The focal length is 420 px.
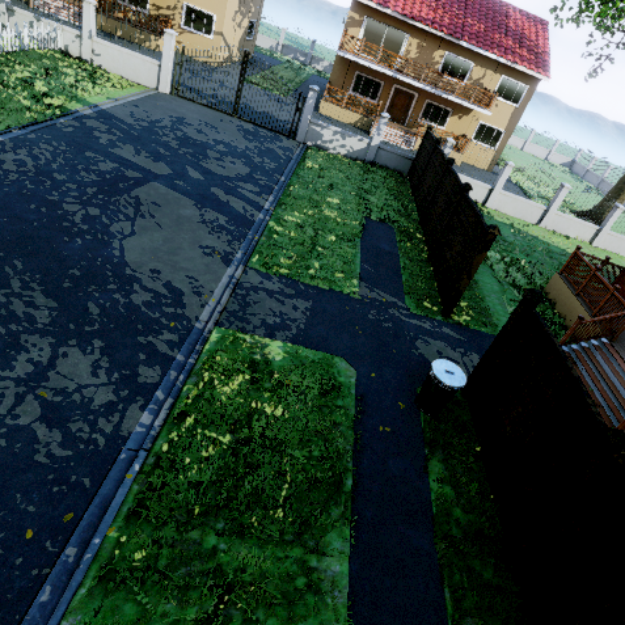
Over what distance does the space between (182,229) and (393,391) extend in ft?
20.7

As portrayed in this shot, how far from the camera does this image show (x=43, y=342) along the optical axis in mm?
6796

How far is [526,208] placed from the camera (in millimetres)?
19971

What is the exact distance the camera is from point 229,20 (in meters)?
26.5

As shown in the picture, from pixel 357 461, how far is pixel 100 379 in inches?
156

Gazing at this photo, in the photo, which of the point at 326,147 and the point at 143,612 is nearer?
the point at 143,612

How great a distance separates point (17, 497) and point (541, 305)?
12642 millimetres

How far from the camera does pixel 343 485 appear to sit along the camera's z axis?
6117 mm

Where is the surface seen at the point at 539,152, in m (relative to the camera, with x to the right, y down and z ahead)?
(25.97, -18.28, 44.26)

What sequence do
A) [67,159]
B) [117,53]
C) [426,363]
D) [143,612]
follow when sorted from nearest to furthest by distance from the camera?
[143,612] < [426,363] < [67,159] < [117,53]

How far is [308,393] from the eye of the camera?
281 inches

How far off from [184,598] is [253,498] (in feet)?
4.11

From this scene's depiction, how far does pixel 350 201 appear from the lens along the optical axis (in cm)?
1492

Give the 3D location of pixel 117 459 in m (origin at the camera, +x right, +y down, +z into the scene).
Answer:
(-2.42, 1.83, 5.75)

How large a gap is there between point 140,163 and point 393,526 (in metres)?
11.6

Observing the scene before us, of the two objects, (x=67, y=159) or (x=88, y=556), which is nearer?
(x=88, y=556)

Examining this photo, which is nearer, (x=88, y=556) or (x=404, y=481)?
(x=88, y=556)

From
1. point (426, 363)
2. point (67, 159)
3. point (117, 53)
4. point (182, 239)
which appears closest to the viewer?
point (426, 363)

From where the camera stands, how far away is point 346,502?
5925mm

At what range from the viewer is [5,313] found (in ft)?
23.0

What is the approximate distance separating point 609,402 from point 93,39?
22899 mm

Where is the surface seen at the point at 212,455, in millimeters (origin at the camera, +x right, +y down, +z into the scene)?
(-1295, 1894, 5965)

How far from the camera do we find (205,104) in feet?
63.0
